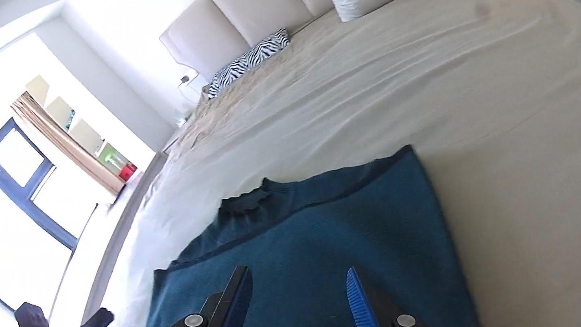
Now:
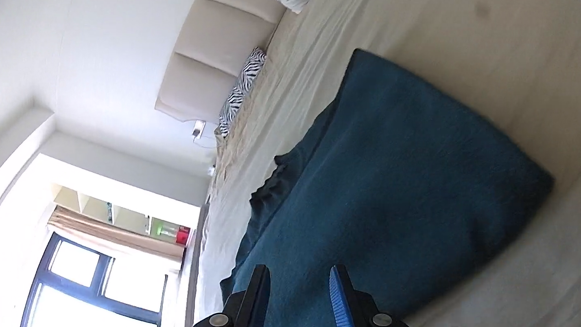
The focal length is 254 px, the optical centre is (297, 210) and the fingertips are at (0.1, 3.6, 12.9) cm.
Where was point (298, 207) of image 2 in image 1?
[271, 254]
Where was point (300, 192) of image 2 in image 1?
[277, 241]
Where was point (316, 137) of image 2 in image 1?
[319, 195]
